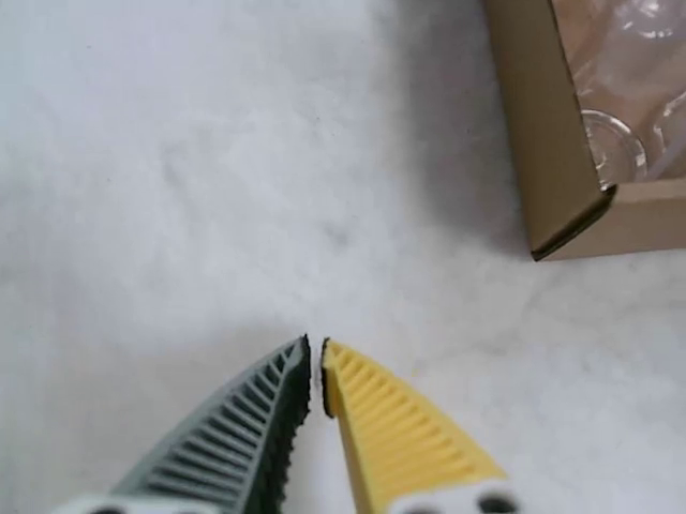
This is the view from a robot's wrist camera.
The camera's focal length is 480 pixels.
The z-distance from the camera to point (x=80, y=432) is 150 mm.
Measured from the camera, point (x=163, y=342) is 156 mm away.
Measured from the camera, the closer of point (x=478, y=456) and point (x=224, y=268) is point (x=478, y=456).
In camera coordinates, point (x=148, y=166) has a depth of 171 mm.
